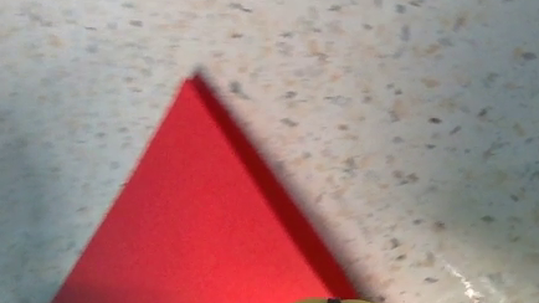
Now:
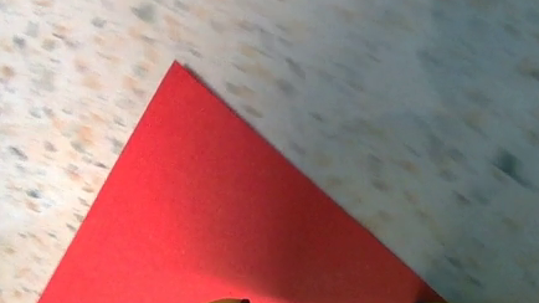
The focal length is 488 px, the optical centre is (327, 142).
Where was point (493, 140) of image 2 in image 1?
[228, 76]
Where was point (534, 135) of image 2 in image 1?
[243, 69]
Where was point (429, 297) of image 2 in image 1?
on the gripper
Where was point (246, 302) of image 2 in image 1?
on the gripper
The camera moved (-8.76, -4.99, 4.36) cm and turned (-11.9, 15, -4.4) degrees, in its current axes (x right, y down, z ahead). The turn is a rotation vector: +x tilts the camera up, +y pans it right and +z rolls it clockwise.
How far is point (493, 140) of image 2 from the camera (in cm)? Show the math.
Match in image 1: (228, 76)
Lens distortion: small
With the camera's turn undone = (228, 76) rotated by (11.9, -15, 4.4) degrees = (84, -59)
Disparity in x = 84 - 493 = -409 px
Pixels from centre = 84 - 327 = -243 px
Depth = (focal length · move right - pixels from centre · move ahead) / disparity = (488 · (-8.76) - (-243) · 4.36) / (-409) = (-4274.88 - (-1059.48)) / (-409) = -3215.4 / (-409) = 7.9 cm
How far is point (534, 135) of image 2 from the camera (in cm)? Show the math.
Match in image 1: (243, 69)
Lens distortion: small
With the camera's turn undone = (243, 69) rotated by (11.9, -15, 4.4) degrees = (103, -64)
Disparity in x = 103 - 534 = -431 px
Pixels from centre = 103 - 327 = -224 px
Depth = (focal length · move right - pixels from centre · move ahead) / disparity = (488 · (-8.76) - (-224) · 4.36) / (-431) = (-4274.88 - (-976.64)) / (-431) = -3298.24 / (-431) = 7.7 cm
